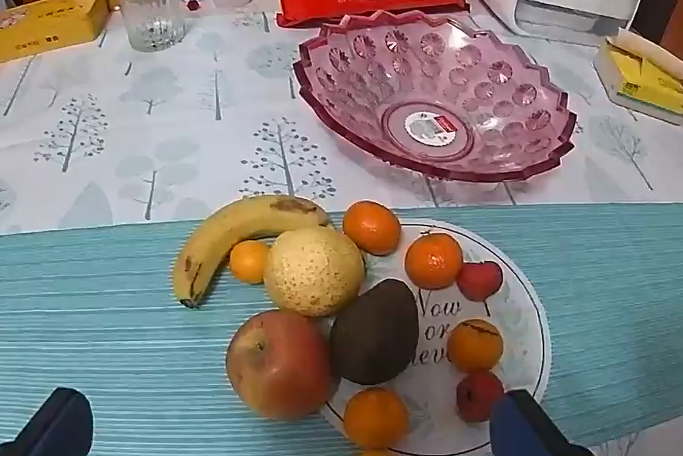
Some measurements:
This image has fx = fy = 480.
With the gripper camera view in mind, would the red apple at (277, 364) be narrower than 40 mm?
(A) No
(B) Yes
Answer: A
To reach the banana, which vertical direction in the picture must the red apple travel?
(A) up
(B) down
Answer: A
